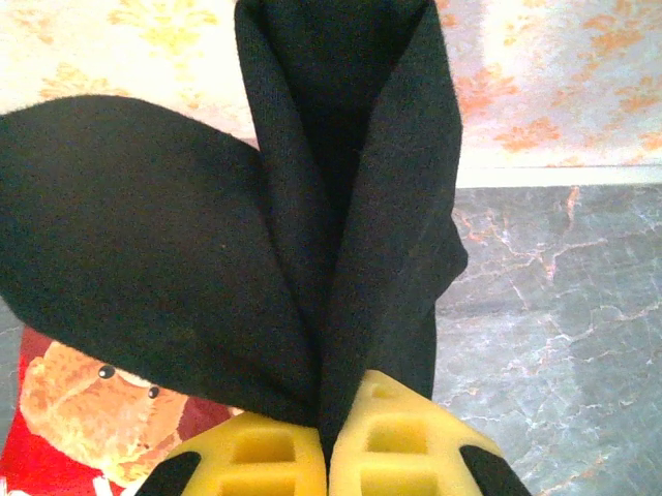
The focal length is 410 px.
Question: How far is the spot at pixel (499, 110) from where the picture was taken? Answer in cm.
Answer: around 32.6 cm

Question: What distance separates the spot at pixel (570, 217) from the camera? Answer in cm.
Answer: around 38.6 cm

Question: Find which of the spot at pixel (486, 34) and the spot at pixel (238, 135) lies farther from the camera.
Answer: the spot at pixel (238, 135)

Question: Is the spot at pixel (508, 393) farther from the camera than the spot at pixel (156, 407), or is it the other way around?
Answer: the spot at pixel (508, 393)

